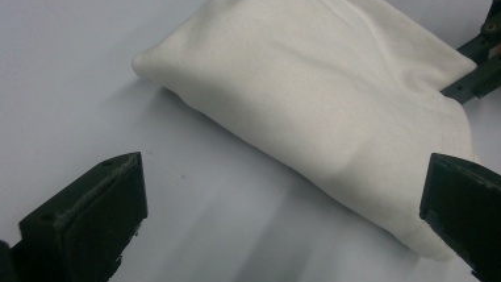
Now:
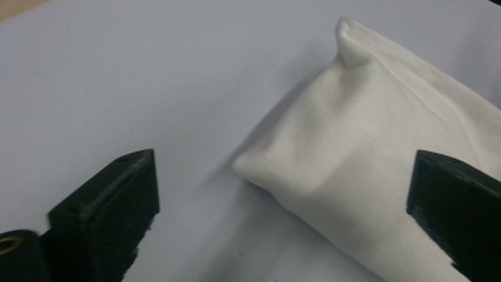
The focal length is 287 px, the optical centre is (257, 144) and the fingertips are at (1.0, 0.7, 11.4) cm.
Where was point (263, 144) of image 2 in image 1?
[159, 40]
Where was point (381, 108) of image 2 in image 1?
[280, 4]
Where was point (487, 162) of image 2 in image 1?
[396, 68]
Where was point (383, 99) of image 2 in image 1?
out of view
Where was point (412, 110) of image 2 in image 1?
[316, 11]
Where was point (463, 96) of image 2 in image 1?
[370, 4]
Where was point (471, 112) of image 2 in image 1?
[379, 19]
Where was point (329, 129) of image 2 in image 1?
[222, 19]
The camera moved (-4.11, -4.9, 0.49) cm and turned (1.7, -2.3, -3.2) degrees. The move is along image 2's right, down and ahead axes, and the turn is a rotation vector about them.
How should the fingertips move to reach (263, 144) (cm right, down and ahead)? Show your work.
In image 1: (159, 40)
Lens distortion: small
Without the rotation = (159, 40) rotated by (-1.7, 2.3, 3.2) degrees = (178, 46)
Disparity in y = 46 - 144 = -98 px
Pixels from centre = 46 - 144 = -98 px
Depth = (focal length · move down - pixels from centre · move ahead) / disparity = (287 · (-4.9) - (-98) · 0.49) / (-98) = (-1406.3 - (-48.02)) / (-98) = -1358.28 / (-98) = 13.9 cm
Right of the camera = (x - centre x) · depth / focal length = (263 - 257) · 13.9 / 287 = 0.3 cm
Down from the camera = (y - centre y) · depth / focal length = (144 - 144) · 13.9 / 287 = 0.0 cm
From the fingertips = (right, down, depth) - fingertips = (0.3, 0.0, 13.9) - (1.0, 0.7, 11.4) = (-0.7, -0.7, 2.5) cm
Between the fingers? no
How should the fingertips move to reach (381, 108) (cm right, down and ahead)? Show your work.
In image 1: (280, 4)
Lens distortion: small
Without the rotation = (280, 4) rotated by (-1.7, 2.3, 3.2) degrees = (299, 16)
Disparity in y = 16 - 108 = -92 px
Pixels from centre = 16 - 144 = -128 px
Depth = (focal length · move down - pixels from centre · move ahead) / disparity = (287 · (-4.9) - (-128) · 0.49) / (-92) = (-1406.3 - (-62.72)) / (-92) = -1343.58 / (-92) = 14.6 cm
Right of the camera = (x - centre x) · depth / focal length = (381 - 257) · 14.6 / 287 = 6.3 cm
Down from the camera = (y - centre y) · depth / focal length = (108 - 144) · 14.6 / 287 = -1.8 cm
From the fingertips = (right, down, depth) - fingertips = (6.3, -1.8, 14.6) - (1.0, 0.7, 11.4) = (5.3, -2.5, 3.2) cm
Between the fingers? no
